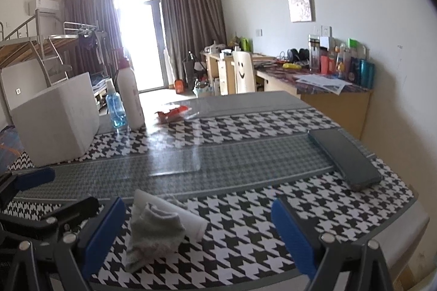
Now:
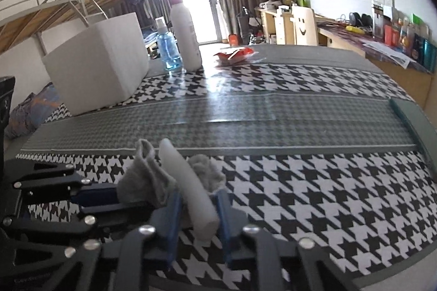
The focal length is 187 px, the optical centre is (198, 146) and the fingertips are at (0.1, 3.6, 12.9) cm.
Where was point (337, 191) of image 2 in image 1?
[246, 217]
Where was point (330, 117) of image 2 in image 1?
[246, 161]
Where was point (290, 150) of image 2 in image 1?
[209, 193]
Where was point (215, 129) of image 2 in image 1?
[153, 181]
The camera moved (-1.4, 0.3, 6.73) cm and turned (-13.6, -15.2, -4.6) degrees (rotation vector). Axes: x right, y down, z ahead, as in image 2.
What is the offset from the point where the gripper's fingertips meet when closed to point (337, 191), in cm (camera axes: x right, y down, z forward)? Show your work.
Match in image 1: (246, 217)
Lens distortion: too large to triangulate
Depth by eye: about 11.7 cm
Right of the camera: about 11.3 cm
Down from the camera: about 3.6 cm
From the fingertips = (right, down, depth) - fingertips = (11.3, 3.6, 11.7) - (0.1, 3.6, 12.9) = (11.2, 0.0, -1.2) cm
Between the fingers? no
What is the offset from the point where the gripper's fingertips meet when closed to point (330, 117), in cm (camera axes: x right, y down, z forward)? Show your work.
Match in image 1: (246, 161)
Lens distortion: too large to triangulate
Depth by eye: about 17.9 cm
Right of the camera: about 15.8 cm
Down from the camera: about -3.5 cm
From the fingertips = (right, down, depth) - fingertips = (15.8, -3.5, 17.9) - (0.1, 3.6, 12.9) = (15.7, -7.1, 5.0) cm
Between the fingers? no
